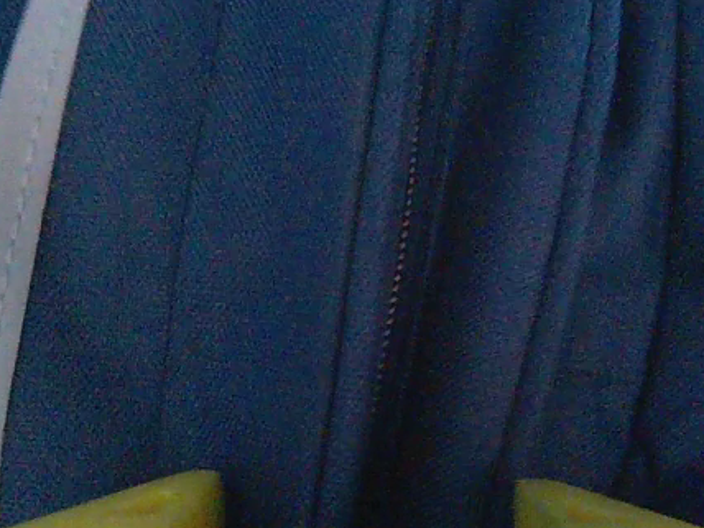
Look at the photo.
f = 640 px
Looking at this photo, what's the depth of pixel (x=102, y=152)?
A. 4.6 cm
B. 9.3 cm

B

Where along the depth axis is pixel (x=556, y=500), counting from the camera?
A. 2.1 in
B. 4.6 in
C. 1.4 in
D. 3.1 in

D

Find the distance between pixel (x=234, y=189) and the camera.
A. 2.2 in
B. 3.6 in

B

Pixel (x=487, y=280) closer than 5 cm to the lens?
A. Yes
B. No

B

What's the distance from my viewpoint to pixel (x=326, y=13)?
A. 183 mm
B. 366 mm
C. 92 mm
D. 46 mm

C

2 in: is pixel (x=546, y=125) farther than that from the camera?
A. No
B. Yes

B

